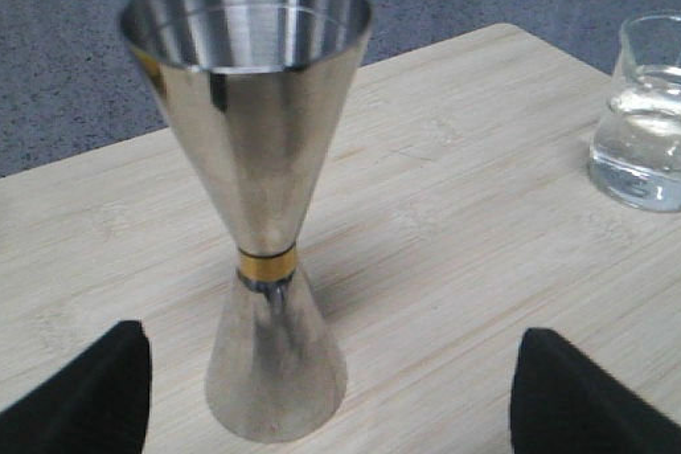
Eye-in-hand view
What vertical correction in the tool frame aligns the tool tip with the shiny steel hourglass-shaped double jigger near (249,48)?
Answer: Up by 50 mm
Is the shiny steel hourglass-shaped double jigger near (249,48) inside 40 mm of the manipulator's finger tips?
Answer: No
